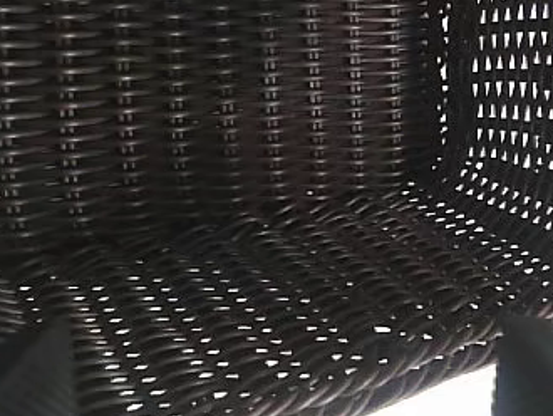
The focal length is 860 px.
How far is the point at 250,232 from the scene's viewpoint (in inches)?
12.41

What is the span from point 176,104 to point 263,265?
0.209 feet

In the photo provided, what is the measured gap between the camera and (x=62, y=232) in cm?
28.5

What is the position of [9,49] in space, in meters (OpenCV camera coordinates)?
(-0.082, -0.049, 0.266)

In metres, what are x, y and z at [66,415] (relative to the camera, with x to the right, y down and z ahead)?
(-0.027, 0.026, 0.112)

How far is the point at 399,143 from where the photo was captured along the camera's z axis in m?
0.362

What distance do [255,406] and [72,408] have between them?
0.123 meters

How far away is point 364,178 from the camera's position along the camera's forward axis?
1.161 ft

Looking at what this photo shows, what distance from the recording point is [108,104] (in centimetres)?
28.7

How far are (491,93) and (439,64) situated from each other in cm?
2.6

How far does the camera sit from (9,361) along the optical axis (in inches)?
3.84

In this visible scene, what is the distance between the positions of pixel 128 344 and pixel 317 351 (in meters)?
0.056

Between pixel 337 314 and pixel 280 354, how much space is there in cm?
2.9

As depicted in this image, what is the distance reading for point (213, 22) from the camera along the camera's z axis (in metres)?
0.304

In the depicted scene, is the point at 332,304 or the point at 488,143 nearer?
the point at 332,304

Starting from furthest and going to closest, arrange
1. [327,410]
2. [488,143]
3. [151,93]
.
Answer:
[488,143] → [151,93] → [327,410]

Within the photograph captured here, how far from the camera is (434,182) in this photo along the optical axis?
36.9 centimetres

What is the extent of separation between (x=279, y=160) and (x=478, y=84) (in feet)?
0.308

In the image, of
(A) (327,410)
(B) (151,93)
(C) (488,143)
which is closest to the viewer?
(A) (327,410)

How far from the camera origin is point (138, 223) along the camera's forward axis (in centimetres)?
30.0

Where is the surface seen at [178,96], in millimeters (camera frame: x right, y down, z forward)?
(-34, -39, 300)

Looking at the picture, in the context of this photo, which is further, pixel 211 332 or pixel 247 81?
pixel 247 81
